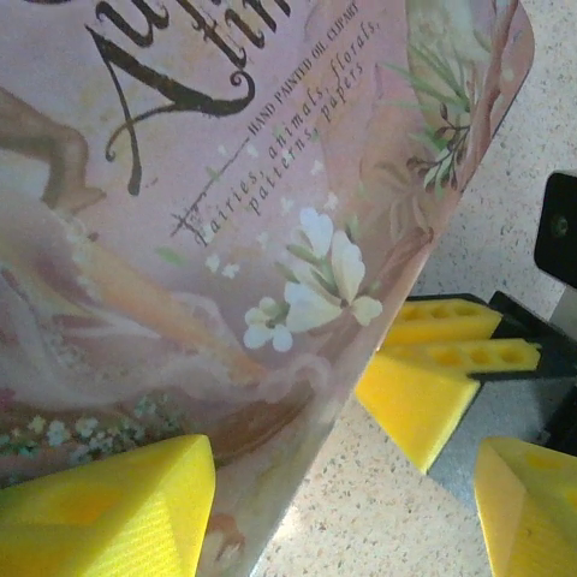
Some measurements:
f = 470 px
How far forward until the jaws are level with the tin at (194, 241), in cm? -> 2.1
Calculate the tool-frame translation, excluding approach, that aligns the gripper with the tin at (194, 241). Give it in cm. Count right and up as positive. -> [-3.0, 3.8]
